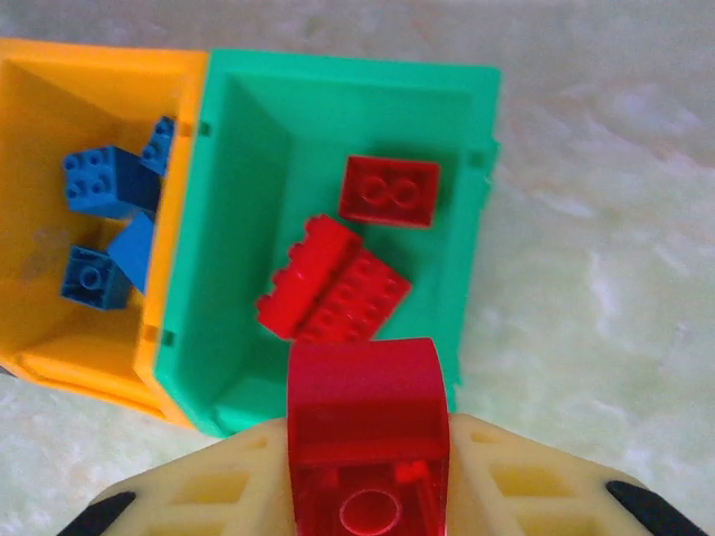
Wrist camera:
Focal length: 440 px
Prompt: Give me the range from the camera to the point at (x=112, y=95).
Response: 23.2 centimeters

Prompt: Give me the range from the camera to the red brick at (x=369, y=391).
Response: 8.4 centimeters

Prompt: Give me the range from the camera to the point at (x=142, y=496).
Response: 6.3 centimeters

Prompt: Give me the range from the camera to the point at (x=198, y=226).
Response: 18.1 centimeters

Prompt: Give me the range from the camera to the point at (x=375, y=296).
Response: 21.9 centimeters

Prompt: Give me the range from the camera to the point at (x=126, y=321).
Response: 27.2 centimeters

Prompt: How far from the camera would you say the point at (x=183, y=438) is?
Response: 26.5 centimeters

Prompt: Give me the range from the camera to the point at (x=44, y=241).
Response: 24.2 centimeters

